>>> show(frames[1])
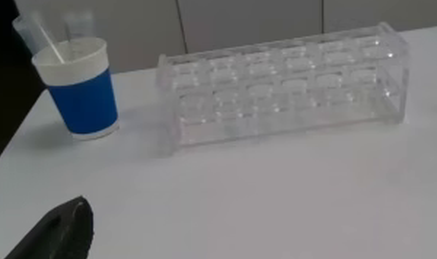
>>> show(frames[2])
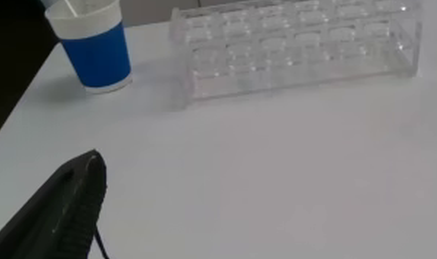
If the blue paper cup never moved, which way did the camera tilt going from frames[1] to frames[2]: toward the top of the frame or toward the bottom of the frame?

Toward the bottom of the frame.

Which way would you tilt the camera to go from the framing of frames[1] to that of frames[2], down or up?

Down.

